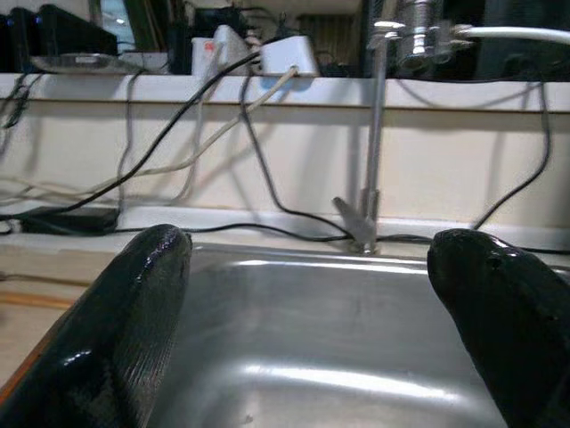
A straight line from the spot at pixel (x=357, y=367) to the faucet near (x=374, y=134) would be 32 cm long.
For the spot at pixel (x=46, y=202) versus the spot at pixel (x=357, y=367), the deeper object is the spot at pixel (x=46, y=202).
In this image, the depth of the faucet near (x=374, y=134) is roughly 47 cm.
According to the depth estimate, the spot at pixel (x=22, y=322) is 33 cm from the camera.
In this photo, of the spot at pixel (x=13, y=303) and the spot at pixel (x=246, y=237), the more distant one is the spot at pixel (x=246, y=237).
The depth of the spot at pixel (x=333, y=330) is 49 cm.
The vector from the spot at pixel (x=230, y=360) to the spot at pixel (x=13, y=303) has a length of 26 cm.
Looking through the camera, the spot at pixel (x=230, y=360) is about 49 cm away.
